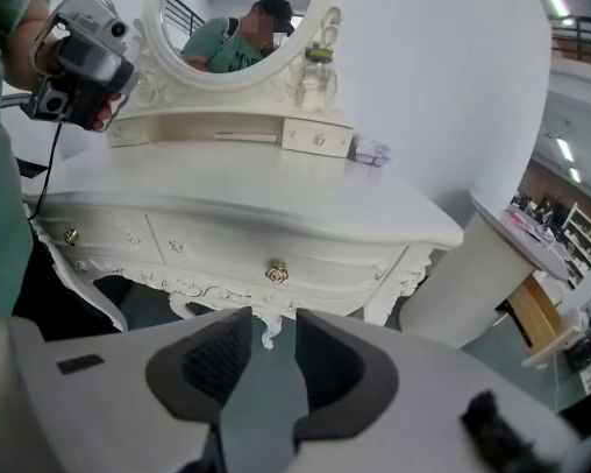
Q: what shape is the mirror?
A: Rounded, looks oval
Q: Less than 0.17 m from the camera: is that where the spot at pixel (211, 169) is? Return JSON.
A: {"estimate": false}
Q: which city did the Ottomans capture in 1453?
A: They captured Constantinople.
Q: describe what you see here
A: A gripper's dark jaws point at an ornate white vanity with a mirror, while someone at the left holds a grey handheld device and a cluttered work area shows at the right.
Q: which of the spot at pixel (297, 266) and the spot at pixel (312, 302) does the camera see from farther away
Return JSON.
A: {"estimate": "spot at pixel (312, 302)"}
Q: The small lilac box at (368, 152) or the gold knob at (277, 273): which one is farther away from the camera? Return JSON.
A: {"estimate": "small lilac box"}
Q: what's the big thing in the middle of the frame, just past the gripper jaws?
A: It's a white dressing table with drawers and carved trim.
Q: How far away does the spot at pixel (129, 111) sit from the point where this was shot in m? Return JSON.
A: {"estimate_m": 0.353}
